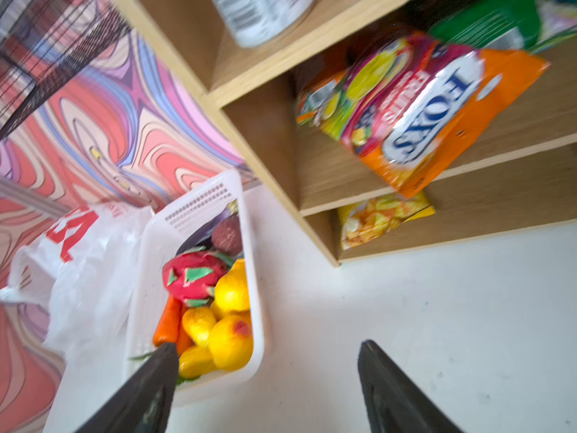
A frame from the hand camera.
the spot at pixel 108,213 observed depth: 57.6 centimeters
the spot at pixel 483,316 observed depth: 30.7 centimeters
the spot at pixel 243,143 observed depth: 18.8 centimeters
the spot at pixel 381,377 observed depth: 8.1 centimeters
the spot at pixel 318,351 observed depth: 36.2 centimeters
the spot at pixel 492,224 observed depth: 32.7 centimeters
